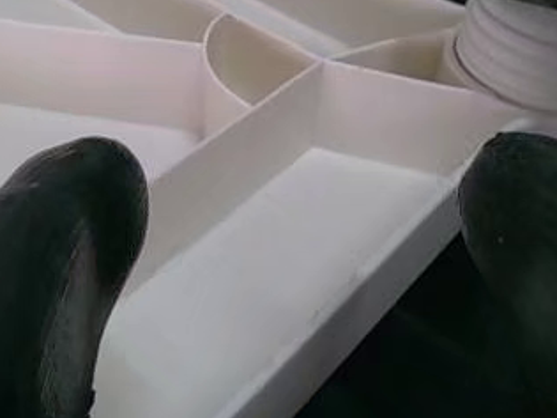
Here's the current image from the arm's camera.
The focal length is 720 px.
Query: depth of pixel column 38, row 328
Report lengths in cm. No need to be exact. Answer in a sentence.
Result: Pixel column 38, row 328 sits 6 centimetres from the camera.
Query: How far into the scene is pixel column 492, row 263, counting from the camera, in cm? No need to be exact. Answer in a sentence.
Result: Pixel column 492, row 263 appears at a camera distance of 9 centimetres.
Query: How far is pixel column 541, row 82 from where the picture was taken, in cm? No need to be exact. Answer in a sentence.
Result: The camera sees pixel column 541, row 82 at a depth of 18 centimetres.
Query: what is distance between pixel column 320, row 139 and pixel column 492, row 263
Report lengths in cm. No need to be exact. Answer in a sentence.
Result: The distance from pixel column 320, row 139 to pixel column 492, row 263 is 10 centimetres.
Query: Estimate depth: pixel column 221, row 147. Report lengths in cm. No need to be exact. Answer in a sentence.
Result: The image puts pixel column 221, row 147 at a depth of 16 centimetres.
